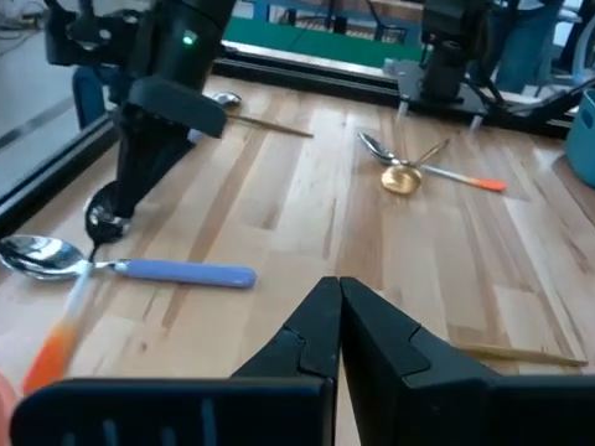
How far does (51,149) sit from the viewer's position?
1.982 m

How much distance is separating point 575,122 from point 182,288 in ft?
1.722

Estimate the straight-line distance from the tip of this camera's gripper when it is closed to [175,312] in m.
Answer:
0.176

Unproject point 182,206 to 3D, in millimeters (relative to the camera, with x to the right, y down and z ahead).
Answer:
(-98, -14, 344)

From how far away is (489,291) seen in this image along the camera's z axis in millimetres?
309

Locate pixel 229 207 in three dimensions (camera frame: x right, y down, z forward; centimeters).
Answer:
(-5.9, -1.4, 35.3)

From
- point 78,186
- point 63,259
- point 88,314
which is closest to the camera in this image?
point 88,314

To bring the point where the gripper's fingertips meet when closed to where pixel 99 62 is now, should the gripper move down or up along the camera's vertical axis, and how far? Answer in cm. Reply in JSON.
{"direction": "up", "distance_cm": 13.4}

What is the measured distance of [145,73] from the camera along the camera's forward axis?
0.284 meters

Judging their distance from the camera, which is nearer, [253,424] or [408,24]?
[253,424]

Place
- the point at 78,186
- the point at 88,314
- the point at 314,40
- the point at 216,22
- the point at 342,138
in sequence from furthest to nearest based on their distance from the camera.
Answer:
the point at 314,40
the point at 342,138
the point at 78,186
the point at 216,22
the point at 88,314

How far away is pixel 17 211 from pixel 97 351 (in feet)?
0.465

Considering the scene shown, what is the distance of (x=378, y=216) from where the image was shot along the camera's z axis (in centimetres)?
37.1

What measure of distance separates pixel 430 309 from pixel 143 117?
24.7cm

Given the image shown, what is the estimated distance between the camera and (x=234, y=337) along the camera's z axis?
9.74 inches

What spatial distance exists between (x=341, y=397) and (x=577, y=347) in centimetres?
17.9

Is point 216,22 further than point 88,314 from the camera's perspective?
Yes

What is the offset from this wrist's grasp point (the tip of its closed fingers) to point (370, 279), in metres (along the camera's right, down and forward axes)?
(0.043, 0.023, 0.195)

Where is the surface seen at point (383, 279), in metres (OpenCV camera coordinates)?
(0.066, 0.043, 0.306)

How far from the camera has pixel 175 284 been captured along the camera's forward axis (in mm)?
276

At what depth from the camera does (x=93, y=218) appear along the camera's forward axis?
30.3 centimetres

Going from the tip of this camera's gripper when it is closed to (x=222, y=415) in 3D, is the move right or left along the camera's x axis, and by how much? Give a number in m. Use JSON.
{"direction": "left", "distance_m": 0.018}

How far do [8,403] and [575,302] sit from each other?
36.2cm

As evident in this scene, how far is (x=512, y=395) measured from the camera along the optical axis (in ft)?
0.113

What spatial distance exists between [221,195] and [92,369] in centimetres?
18.5

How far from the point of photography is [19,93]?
2.410 meters

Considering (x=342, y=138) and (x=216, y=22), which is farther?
(x=342, y=138)
